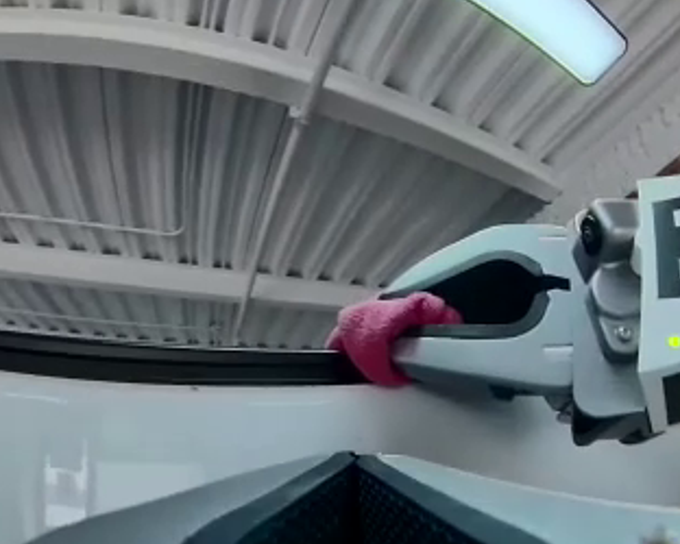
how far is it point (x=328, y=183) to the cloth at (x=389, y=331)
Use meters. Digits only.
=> 1.63
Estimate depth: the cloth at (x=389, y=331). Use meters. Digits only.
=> 0.16
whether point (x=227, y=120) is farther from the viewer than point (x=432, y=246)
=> No.
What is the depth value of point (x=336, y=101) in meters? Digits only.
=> 1.19
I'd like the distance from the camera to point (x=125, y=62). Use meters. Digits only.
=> 0.96
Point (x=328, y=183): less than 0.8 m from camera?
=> No.
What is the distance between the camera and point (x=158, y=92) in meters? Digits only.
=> 1.21
